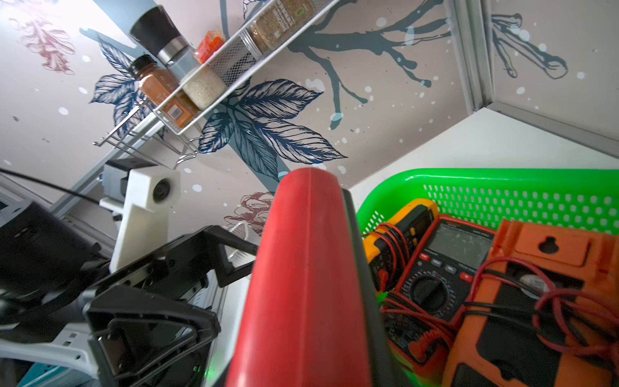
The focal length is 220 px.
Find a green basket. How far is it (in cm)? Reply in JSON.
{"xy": [564, 198], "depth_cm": 20.2}
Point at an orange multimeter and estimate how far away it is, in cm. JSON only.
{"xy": [499, 355], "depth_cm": 16.0}
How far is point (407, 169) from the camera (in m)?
0.465
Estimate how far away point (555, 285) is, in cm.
16.4
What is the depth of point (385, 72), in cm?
47.0
